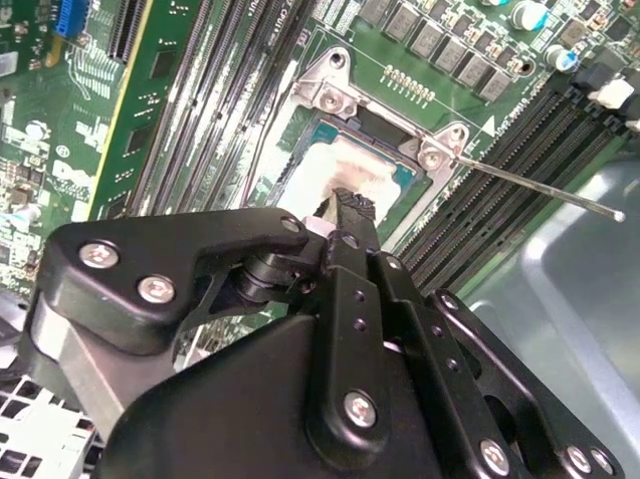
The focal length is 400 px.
Seen from the camera, which is farther off, point 345,159 or point 299,433?
point 345,159
what is distance of point 561,309 to the camera
162 millimeters
What's the z-distance of point 377,145 from the camera?
159 millimeters
I'd like the distance from the camera to point 150,294.
66 millimeters
Tell me how far into the scene point 570,276 sits, measured from the camera.
166 millimeters
